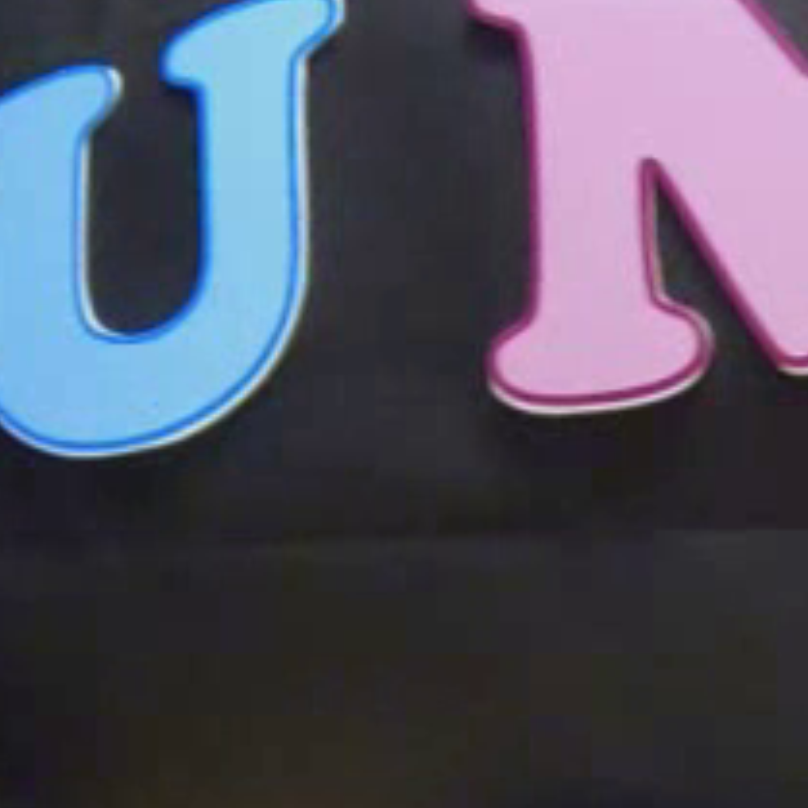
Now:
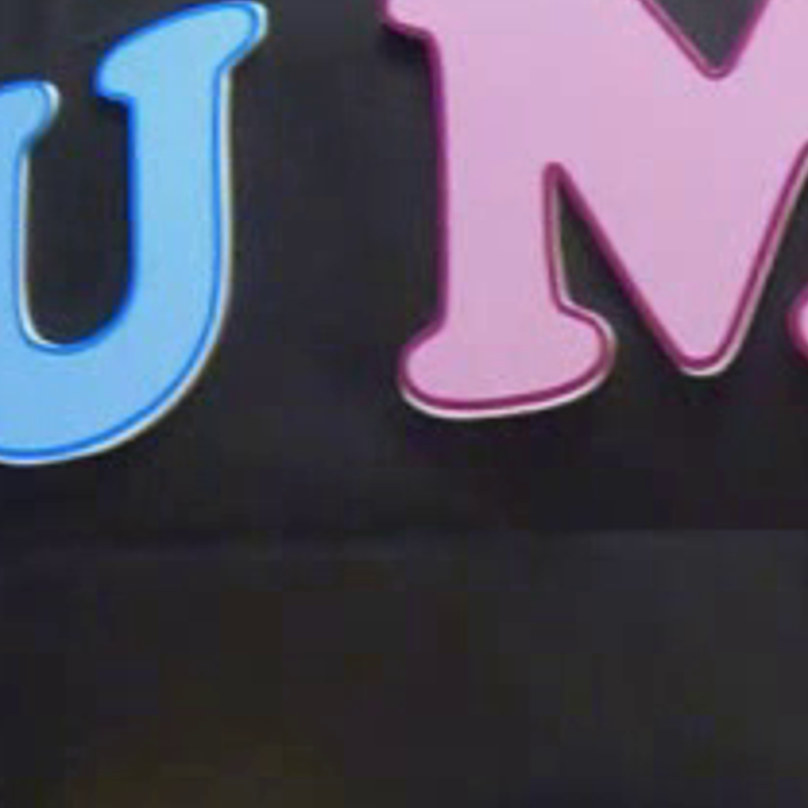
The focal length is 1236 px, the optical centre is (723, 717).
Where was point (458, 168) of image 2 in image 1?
[549, 161]
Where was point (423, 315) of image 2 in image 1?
[512, 309]
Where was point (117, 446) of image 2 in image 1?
[184, 439]
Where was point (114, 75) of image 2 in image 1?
[181, 61]
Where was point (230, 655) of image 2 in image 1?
[302, 651]
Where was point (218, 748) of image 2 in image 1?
[287, 746]
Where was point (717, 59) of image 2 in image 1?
out of view
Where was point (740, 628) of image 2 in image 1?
out of view
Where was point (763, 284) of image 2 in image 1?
out of view
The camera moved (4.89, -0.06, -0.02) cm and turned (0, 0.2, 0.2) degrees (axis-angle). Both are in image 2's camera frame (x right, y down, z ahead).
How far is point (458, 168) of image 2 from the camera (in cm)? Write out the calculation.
In image 1: (549, 161)
Lens distortion: too large to triangulate
Depth by eye ≈ 63.4 cm
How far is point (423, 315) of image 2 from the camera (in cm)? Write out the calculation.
In image 1: (512, 309)
Lens distortion: too large to triangulate
Depth by eye ≈ 66.7 cm
